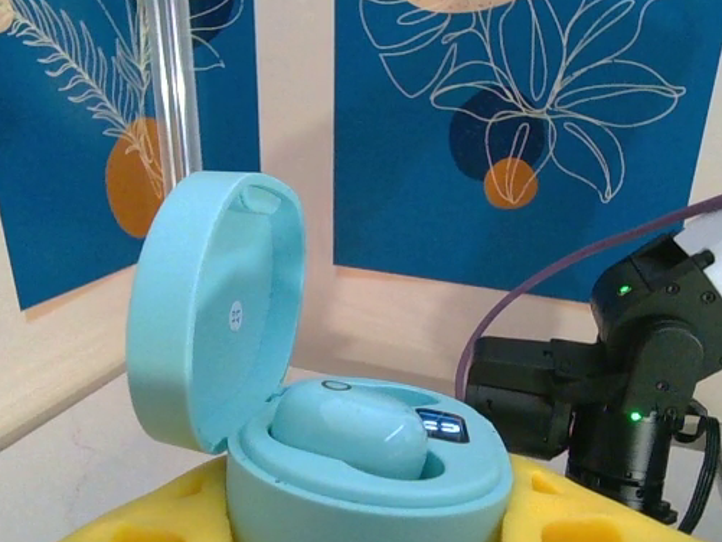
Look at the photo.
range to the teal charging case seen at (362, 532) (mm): 66
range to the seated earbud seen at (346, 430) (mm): 76
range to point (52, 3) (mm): 613
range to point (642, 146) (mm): 604
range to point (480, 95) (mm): 652
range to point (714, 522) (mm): 508
